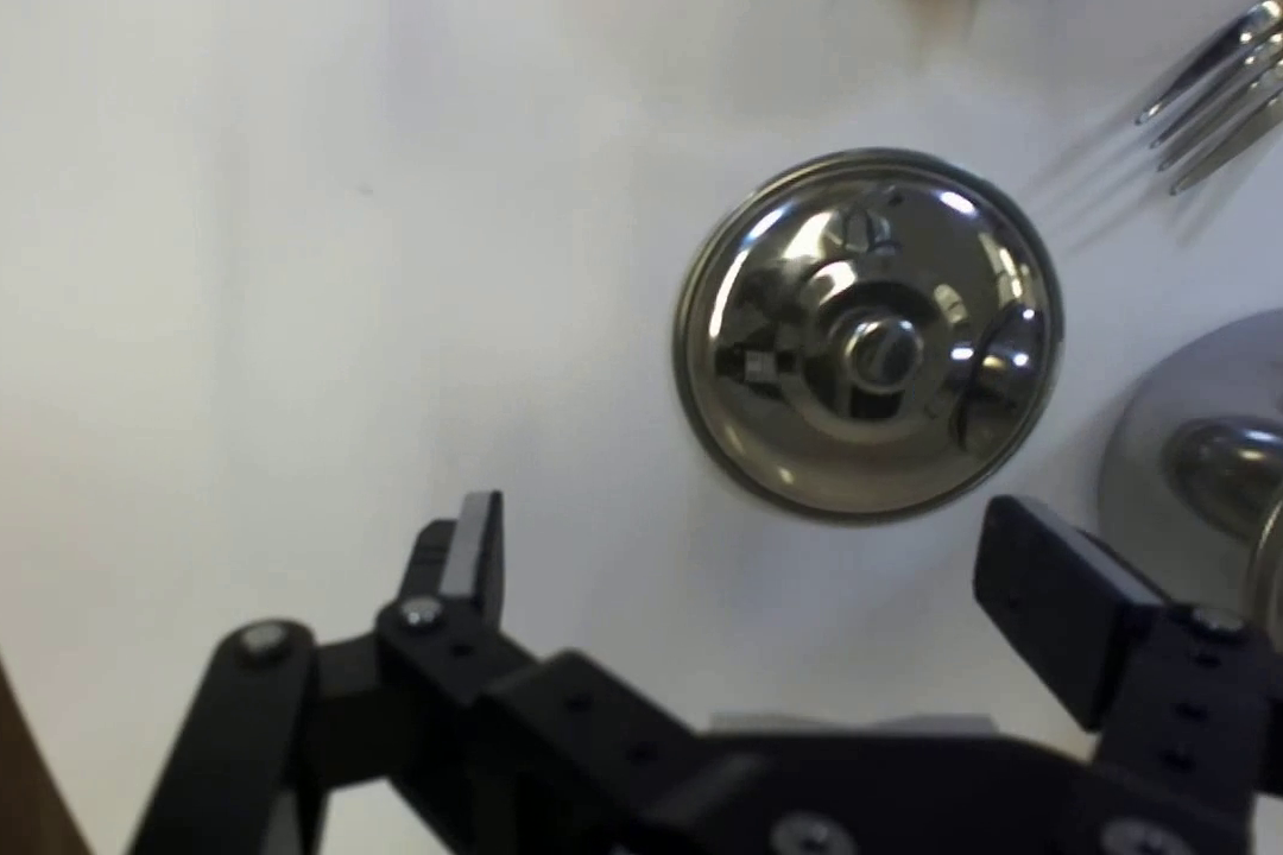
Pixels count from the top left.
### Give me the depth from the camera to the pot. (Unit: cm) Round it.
19

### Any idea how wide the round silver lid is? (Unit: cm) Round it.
9

